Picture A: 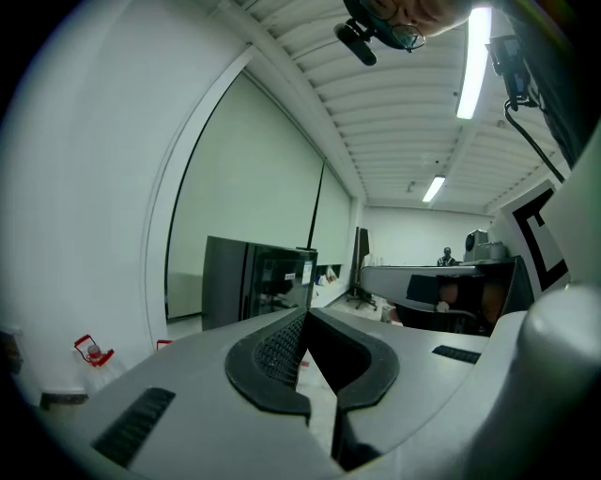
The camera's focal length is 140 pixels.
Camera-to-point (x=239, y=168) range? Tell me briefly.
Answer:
Around 1.04 m.
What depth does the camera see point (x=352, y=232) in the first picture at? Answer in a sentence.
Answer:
Its depth is about 3.40 m.
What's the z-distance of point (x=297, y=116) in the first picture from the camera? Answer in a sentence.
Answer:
Its depth is about 1.45 m.
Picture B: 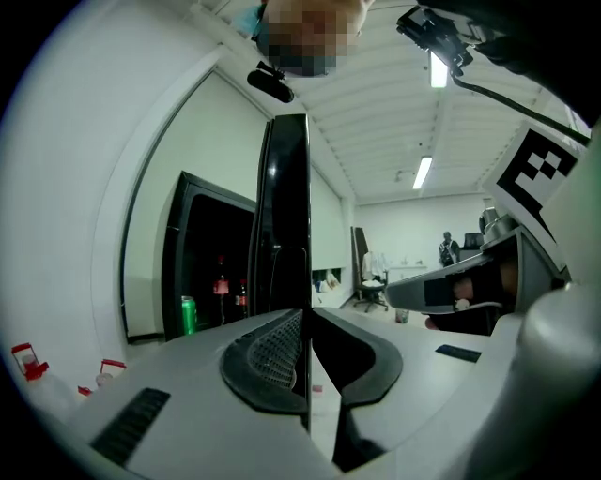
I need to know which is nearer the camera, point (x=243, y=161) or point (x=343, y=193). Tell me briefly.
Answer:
Should be point (x=243, y=161).
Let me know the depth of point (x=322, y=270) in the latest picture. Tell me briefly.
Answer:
2.44 m from the camera.
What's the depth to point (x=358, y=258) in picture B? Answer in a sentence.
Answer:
The camera is 3.02 m from point (x=358, y=258) in picture B.
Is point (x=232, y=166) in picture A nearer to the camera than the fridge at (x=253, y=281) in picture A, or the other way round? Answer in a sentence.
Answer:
The fridge at (x=253, y=281) in picture A is nearer.
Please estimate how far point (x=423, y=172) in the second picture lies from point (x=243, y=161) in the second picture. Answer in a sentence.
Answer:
That's roughly 3.55 m.
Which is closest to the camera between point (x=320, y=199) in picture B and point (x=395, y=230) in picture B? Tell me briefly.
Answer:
point (x=320, y=199) in picture B
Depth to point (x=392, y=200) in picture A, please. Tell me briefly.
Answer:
3.56 m from the camera.
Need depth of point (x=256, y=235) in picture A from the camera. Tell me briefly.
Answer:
Looks like 1.27 m.
